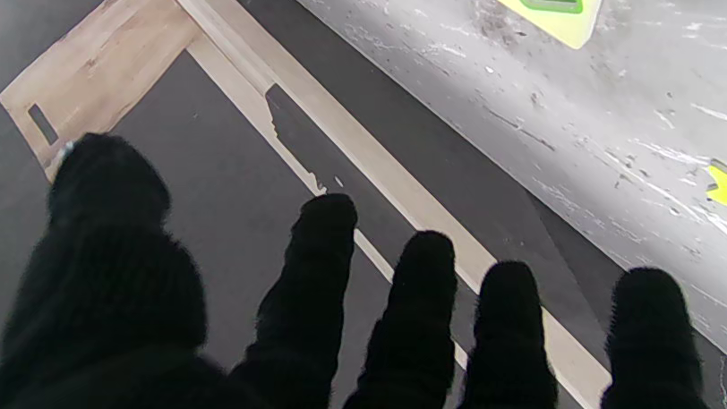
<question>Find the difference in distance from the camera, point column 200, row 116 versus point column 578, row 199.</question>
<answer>22.2 centimetres</answer>
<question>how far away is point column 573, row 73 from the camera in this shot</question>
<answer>22.4 centimetres</answer>
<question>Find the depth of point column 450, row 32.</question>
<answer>28.1 centimetres</answer>
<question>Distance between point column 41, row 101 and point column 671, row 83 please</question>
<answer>66.9 centimetres</answer>
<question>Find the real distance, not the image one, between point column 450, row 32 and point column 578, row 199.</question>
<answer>14.6 centimetres</answer>
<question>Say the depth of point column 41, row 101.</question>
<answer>59.1 centimetres</answer>
